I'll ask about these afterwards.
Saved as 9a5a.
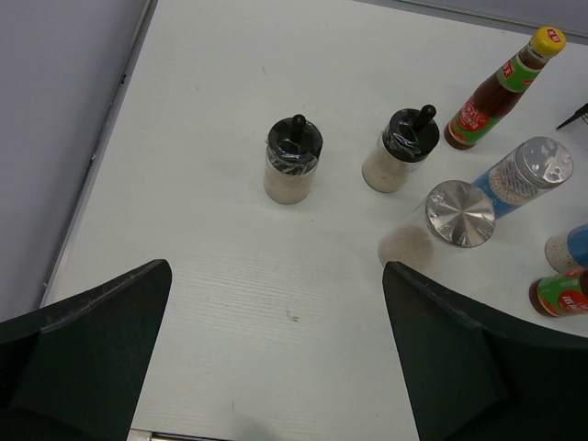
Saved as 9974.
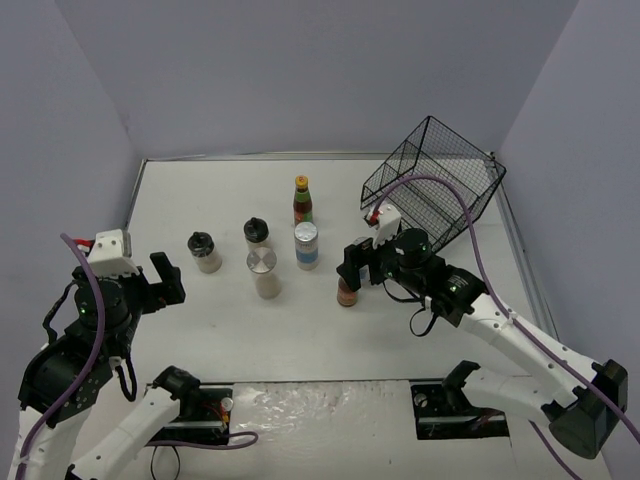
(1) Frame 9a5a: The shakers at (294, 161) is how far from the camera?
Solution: 38.2 cm
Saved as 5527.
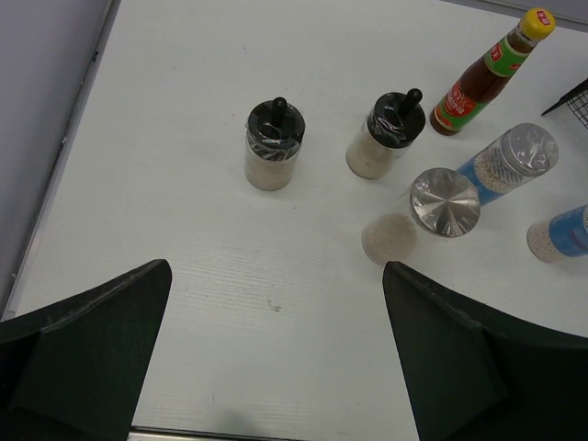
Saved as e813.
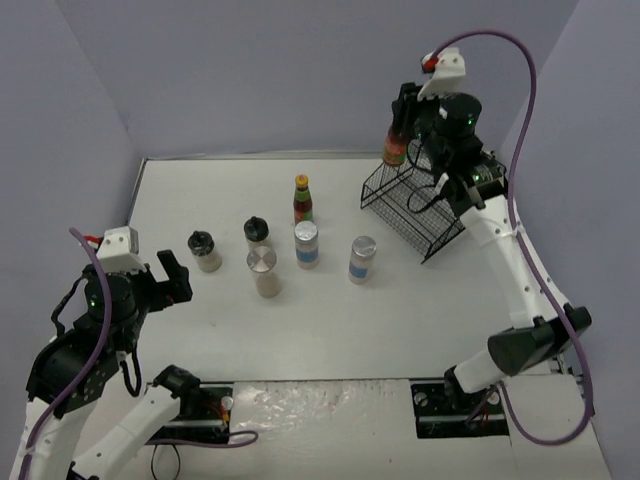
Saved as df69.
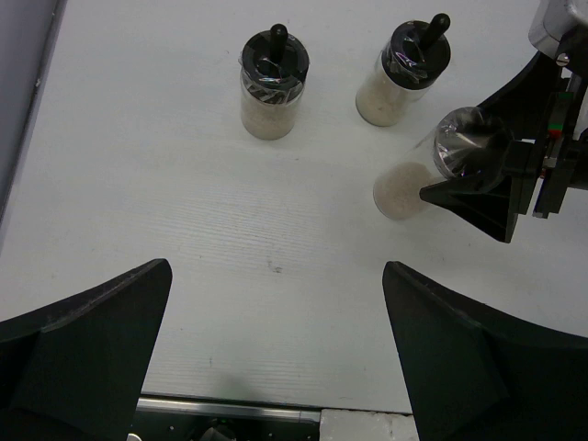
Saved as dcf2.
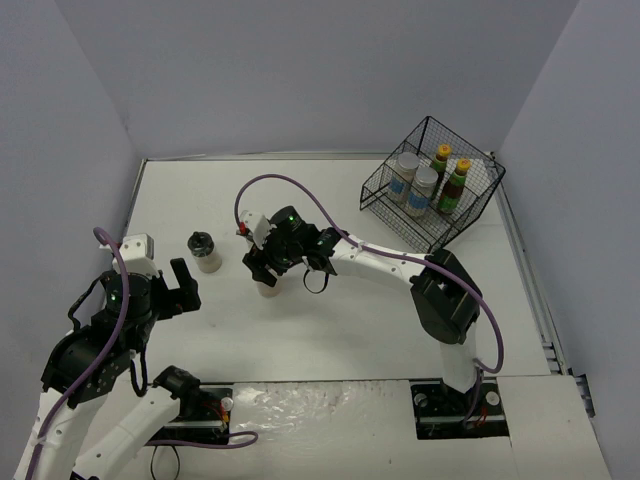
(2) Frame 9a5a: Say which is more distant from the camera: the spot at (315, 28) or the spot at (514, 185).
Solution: The spot at (315, 28)
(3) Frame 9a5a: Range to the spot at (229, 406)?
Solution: 39.4 cm
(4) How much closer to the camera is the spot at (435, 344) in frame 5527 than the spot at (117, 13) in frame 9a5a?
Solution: 45.2 cm
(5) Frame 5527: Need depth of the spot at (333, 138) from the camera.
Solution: 50.4 cm
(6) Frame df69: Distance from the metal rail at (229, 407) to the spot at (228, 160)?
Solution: 26.4 cm
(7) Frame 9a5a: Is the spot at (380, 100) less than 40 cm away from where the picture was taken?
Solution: No
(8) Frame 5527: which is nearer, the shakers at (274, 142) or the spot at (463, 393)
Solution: The spot at (463, 393)
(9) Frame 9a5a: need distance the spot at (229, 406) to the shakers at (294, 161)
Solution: 27.8 cm
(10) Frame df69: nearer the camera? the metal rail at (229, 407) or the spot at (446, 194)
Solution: The spot at (446, 194)
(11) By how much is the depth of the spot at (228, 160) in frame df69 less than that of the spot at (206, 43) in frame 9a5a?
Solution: 15.8 cm
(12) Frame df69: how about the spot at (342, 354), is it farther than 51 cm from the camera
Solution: No
